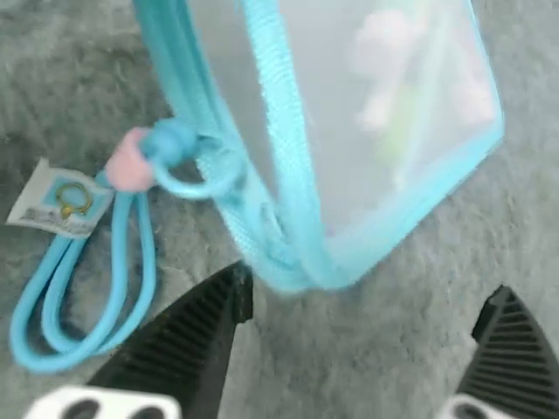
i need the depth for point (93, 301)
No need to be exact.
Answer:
16 centimeters.
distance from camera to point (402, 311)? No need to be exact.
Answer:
22 centimeters.
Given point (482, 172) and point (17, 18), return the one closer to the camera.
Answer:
Point (17, 18).
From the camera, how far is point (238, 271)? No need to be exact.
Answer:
12 centimeters.
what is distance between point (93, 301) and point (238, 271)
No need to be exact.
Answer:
8 centimeters.
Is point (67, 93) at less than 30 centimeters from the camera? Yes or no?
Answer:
Yes.
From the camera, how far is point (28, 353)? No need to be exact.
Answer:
15 centimeters.
